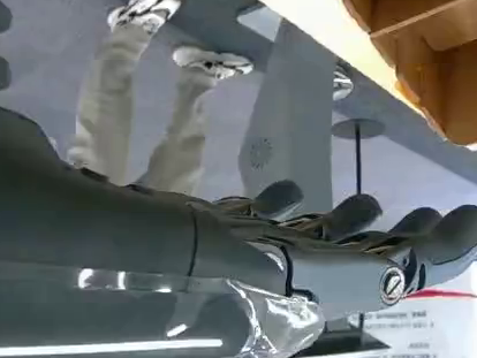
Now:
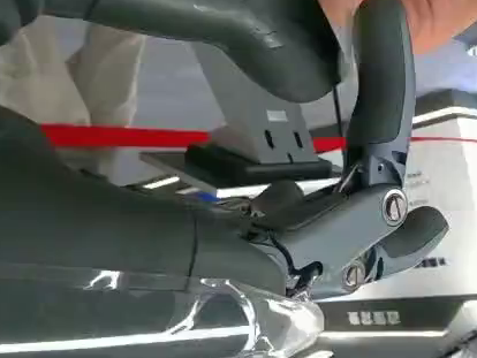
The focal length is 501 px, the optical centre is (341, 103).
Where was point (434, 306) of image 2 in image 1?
out of view
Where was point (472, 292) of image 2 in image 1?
out of view
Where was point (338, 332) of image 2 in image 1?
out of view
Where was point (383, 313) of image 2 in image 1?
out of view
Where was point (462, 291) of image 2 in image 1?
out of view
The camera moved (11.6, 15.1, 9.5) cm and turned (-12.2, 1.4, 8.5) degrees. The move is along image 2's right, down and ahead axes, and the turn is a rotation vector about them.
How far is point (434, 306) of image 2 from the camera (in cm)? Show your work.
Match in image 1: out of view, so can't triangulate
Depth ≈ 515.3 cm
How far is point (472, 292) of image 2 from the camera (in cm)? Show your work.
Match in image 1: out of view, so can't triangulate
Depth ≈ 499.3 cm
